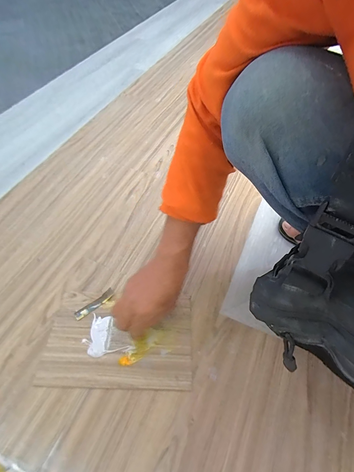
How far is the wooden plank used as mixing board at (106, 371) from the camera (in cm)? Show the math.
Edge pixels: (38, 363), (194, 367)
Actual size: about 27.0 cm
Size in pixels = sqrt((194 - 38)^2 + (367 - 363)^2) = 156 px
Focal length: about 260 px
Depth = focal length * actual size / size in pixels = 260 * 27.0 / 156 = 45.0 cm
